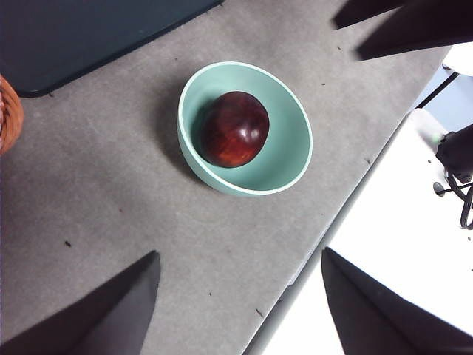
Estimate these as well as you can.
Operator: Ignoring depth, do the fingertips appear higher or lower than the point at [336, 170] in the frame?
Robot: lower
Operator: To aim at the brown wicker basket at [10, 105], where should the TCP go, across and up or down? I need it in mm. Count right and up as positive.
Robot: [-138, +41]
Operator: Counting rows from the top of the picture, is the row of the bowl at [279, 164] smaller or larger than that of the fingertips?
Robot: smaller
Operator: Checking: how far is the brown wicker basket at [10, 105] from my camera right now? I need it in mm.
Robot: 199
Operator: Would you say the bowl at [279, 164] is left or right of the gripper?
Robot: right
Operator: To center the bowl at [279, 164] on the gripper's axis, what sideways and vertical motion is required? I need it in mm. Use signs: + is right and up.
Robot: [+33, -24]
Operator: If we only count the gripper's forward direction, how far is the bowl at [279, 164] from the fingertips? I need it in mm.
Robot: 184
